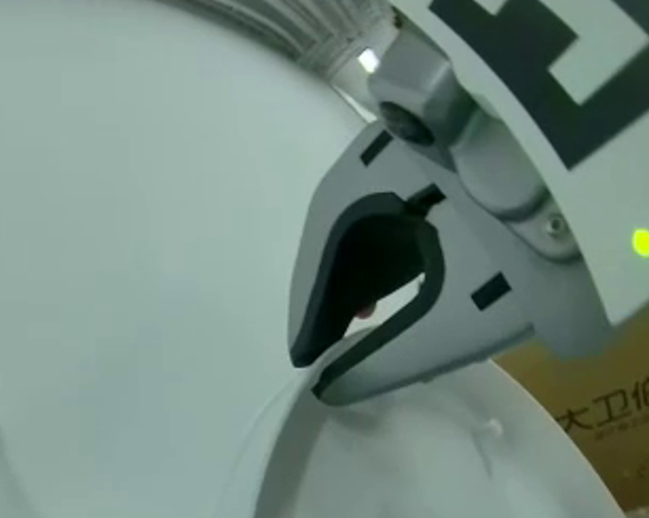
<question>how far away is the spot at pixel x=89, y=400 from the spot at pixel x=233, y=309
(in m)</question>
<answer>0.215 metres.</answer>
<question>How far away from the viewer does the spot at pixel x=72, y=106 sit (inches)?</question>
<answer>16.2 inches.</answer>
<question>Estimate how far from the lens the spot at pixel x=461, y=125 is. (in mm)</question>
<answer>94 millimetres.</answer>
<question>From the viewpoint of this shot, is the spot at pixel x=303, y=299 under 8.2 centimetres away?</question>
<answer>No.</answer>
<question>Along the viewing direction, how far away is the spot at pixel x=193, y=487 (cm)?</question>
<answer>20.6 centimetres.</answer>
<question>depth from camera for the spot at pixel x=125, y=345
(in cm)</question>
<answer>24.5 centimetres.</answer>
